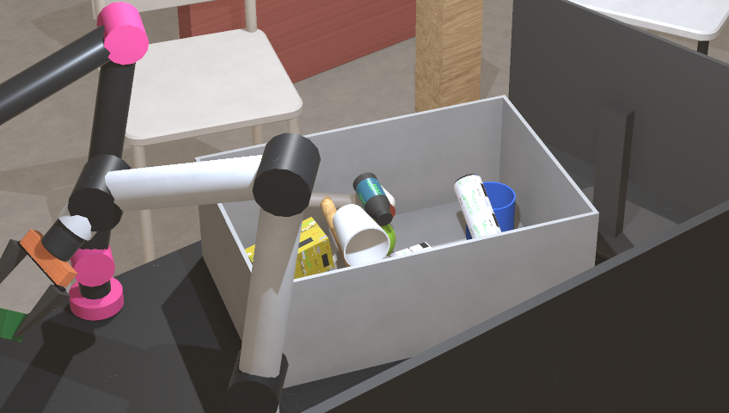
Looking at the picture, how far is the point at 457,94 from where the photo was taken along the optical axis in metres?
4.83

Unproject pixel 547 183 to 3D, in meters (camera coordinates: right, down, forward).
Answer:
(0.328, -0.041, 3.081)

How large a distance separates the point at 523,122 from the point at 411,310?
1.522 feet

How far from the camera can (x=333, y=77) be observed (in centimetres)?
509.6

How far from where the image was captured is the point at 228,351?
2959 mm

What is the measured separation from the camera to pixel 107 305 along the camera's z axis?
301.5 centimetres

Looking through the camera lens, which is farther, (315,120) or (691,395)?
(315,120)

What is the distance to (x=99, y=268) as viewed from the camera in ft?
9.74

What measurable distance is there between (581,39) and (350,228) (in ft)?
1.80

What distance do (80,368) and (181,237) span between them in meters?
1.55

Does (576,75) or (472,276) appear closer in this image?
(472,276)

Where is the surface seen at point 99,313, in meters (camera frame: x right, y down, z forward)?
(-0.466, 0.188, 3.016)

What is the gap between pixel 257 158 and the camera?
2.48 meters

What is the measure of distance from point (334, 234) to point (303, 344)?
276mm

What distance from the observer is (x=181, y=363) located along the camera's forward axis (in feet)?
9.63

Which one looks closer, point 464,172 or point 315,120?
point 464,172

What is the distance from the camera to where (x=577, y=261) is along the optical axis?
2.95 m
